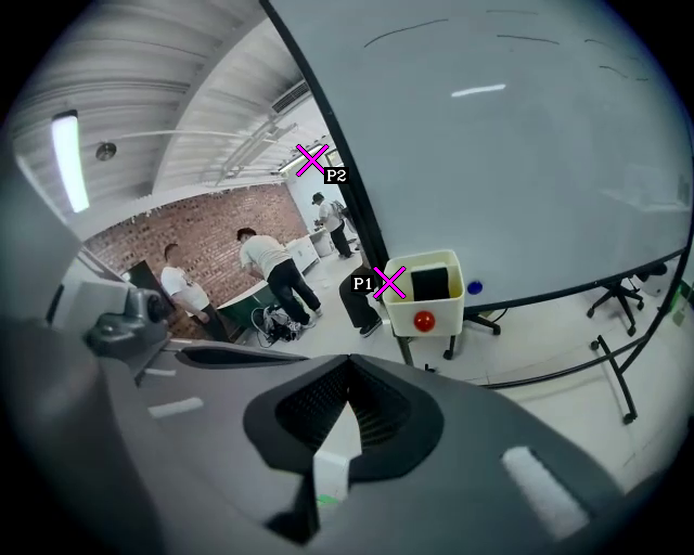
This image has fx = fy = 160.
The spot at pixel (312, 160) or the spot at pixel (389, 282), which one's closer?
It's the spot at pixel (389, 282).
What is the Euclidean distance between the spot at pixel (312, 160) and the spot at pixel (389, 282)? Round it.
Roughly 454 cm in a straight line.
